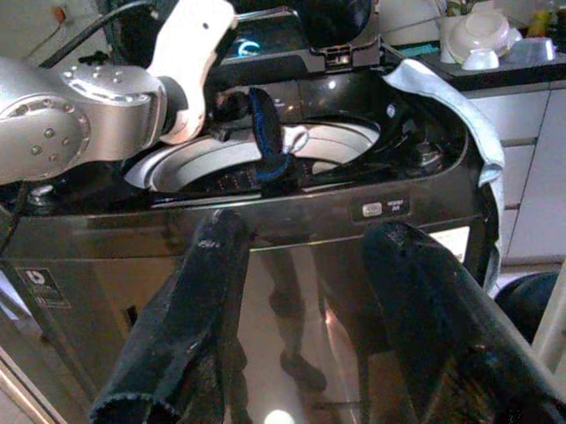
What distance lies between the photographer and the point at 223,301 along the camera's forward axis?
0.211 ft

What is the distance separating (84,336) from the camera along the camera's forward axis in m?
0.46

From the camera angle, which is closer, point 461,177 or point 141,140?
point 141,140

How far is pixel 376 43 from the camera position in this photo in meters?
0.63

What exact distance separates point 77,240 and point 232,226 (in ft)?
1.20

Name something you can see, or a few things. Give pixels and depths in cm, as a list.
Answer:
- dark garment (266, 132): 34.7 cm
- washer drum (232, 162): 76.7 cm

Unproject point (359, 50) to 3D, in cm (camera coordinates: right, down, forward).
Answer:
(13.6, -28.5, 63.8)

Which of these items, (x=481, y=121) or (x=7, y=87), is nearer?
(x=7, y=87)

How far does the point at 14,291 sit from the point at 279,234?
0.35 metres

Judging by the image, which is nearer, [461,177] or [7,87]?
[7,87]

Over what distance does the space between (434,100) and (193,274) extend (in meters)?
0.43

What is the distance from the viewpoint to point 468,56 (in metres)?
1.12

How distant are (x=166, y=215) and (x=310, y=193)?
150 millimetres

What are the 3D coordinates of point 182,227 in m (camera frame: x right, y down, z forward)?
(-0.106, 0.019, 0.372)

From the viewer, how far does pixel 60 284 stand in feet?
1.36

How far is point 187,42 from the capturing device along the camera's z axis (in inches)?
10.12

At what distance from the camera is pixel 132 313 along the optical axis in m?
0.43

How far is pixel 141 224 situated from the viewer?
1.223 ft
